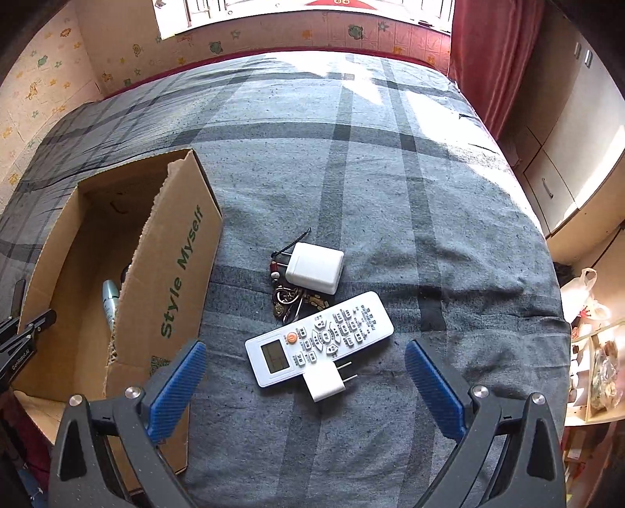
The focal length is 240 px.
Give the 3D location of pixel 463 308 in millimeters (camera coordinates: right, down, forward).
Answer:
(170, 41, 222)

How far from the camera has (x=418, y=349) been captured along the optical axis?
9.7 cm

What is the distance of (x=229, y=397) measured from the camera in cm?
19.5

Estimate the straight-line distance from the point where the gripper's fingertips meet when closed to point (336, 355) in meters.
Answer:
0.085

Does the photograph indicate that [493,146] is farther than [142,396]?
Yes

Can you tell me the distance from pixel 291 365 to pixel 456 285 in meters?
0.196

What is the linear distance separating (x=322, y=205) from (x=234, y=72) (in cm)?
63.1

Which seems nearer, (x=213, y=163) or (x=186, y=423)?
(x=186, y=423)

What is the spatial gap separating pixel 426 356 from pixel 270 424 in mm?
164

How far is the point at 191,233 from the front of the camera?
205mm

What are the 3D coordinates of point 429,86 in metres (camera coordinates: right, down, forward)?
(0.344, -0.524, 0.463)

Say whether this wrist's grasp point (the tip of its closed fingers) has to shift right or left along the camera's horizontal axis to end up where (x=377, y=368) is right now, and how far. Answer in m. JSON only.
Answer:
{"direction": "right", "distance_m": 0.063}

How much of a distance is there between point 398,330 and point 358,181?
0.665 feet

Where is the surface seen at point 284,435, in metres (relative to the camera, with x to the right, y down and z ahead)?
(-0.022, 0.149, 0.180)

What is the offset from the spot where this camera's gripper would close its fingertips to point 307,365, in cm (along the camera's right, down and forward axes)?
(-0.2, 4.6, 7.1)

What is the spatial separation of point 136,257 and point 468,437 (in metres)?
0.194

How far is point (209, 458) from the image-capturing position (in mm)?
164

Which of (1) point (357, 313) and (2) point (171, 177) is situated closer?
(2) point (171, 177)

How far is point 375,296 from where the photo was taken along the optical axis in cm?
22.5

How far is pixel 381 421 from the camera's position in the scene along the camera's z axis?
0.181m

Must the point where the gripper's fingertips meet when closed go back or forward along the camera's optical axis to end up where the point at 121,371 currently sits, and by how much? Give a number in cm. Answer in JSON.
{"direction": "back", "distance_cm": 2.0}

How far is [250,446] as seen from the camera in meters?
0.173

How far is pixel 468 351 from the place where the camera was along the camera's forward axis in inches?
7.66

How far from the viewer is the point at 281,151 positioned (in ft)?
1.126

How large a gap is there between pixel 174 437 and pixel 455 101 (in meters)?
0.826

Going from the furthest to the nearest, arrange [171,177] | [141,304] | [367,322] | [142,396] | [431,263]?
[431,263]
[367,322]
[171,177]
[141,304]
[142,396]

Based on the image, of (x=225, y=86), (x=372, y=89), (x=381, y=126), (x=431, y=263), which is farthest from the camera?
(x=225, y=86)
